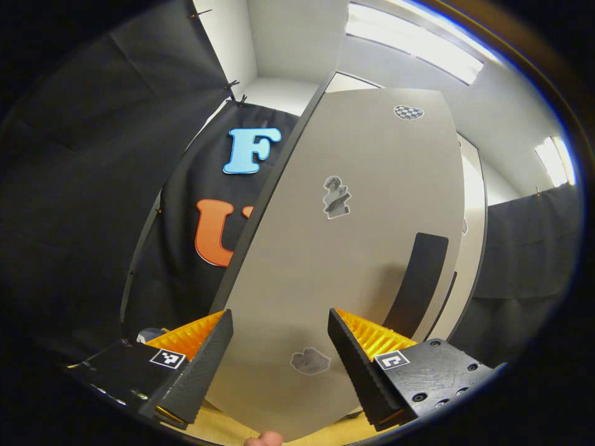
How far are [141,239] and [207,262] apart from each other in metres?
0.404

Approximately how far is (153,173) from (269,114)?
32.66 inches

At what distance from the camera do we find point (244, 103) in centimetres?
110.2

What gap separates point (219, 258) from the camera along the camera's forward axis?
0.867m

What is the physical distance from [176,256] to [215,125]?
0.886m

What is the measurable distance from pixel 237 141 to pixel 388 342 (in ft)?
3.845

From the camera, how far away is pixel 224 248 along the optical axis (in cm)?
88.2

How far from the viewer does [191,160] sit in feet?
3.017

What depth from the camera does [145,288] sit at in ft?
2.413

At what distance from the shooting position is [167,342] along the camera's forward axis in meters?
0.075

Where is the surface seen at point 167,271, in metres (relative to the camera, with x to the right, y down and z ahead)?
(-0.632, 0.269, 0.787)

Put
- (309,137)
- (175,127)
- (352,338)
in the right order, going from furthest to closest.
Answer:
(175,127) → (309,137) → (352,338)

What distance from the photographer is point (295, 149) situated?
0.342m

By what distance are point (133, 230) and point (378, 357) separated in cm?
102.5

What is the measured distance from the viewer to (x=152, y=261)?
77.8 cm

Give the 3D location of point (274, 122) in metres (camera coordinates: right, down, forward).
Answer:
(-0.135, -0.723, 1.098)

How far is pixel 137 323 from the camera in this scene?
66.0cm

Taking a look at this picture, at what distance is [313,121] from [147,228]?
3.167ft

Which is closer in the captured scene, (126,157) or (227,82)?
(126,157)

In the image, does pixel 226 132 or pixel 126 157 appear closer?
pixel 126 157

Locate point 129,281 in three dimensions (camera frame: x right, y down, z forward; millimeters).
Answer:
(-863, 342, 703)

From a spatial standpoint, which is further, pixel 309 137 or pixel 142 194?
pixel 142 194

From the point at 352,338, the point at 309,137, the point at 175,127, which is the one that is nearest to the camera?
the point at 352,338
